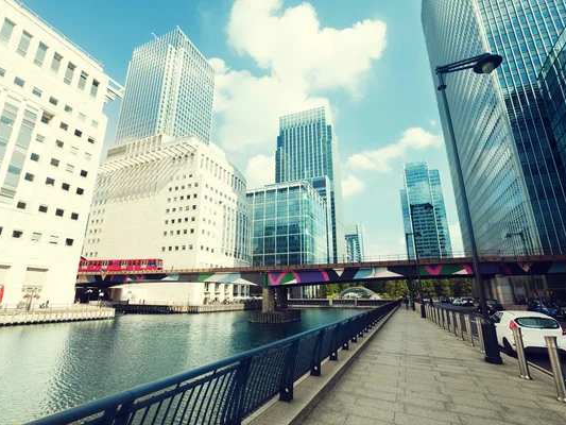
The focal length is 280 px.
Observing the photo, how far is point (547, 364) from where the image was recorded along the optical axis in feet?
32.5

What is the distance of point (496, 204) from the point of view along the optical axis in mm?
70922

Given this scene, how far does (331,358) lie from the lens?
30.4 feet

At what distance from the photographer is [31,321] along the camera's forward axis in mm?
30236

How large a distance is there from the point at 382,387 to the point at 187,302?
230ft

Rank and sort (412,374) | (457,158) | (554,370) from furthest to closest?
(457,158) > (412,374) > (554,370)

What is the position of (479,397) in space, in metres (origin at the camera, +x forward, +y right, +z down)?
(6.43, 4.45, 4.21)

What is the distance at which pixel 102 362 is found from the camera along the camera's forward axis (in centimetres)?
1683

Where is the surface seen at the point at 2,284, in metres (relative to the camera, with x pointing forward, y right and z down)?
(33.78, -34.03, 8.70)

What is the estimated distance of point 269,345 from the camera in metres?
4.80

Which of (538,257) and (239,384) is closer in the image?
(239,384)

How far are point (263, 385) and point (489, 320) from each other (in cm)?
918

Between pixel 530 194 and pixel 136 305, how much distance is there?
267ft

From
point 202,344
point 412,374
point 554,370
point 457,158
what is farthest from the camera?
point 202,344

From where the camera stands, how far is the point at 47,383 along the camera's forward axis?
518 inches

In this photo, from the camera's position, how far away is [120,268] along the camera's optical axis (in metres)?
55.8

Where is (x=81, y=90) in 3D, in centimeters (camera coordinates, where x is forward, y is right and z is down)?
(4611, -3333, -2006)

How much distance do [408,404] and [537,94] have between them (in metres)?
77.3

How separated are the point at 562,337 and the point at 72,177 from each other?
2156 inches

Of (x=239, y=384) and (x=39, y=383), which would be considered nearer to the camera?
(x=239, y=384)

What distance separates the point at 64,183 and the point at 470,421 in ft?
172

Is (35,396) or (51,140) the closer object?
(35,396)

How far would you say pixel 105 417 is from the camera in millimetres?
2299
